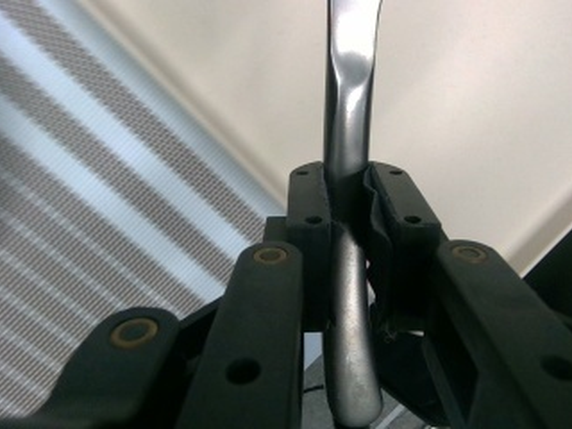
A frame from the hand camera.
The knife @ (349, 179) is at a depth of 9.7 cm.
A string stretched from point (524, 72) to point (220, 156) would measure 15.0 cm.
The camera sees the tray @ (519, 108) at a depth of 18.0 cm.
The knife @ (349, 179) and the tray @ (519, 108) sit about 13.6 cm from each other.
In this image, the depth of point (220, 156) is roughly 17.0 cm.
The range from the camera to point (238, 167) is 17.2 cm.
